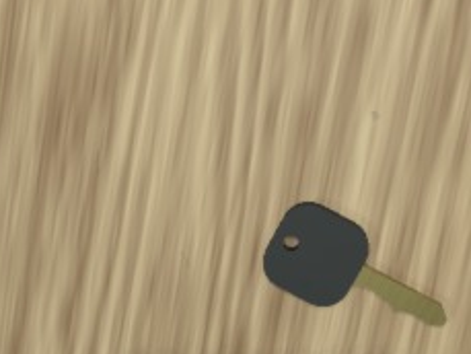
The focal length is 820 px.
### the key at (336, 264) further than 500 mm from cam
no

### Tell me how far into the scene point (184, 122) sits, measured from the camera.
about 211 mm

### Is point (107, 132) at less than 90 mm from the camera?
no

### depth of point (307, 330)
about 221 mm

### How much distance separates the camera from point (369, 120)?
about 206 mm

